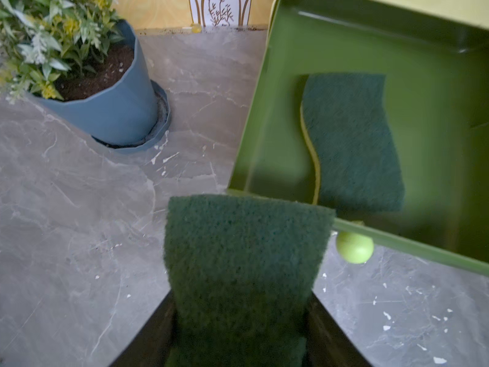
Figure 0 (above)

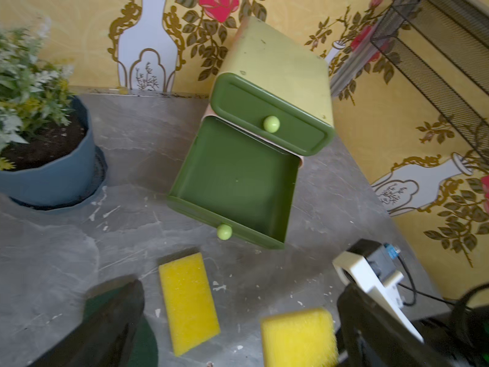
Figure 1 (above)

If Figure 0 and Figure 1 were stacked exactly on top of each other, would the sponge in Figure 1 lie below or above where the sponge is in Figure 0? below
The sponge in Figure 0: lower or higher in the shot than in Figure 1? higher
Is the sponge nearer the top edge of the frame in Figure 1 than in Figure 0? no
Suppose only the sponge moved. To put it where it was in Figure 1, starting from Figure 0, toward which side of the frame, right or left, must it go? left
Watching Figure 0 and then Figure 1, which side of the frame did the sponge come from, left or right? right
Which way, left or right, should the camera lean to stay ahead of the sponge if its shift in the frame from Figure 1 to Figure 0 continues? right
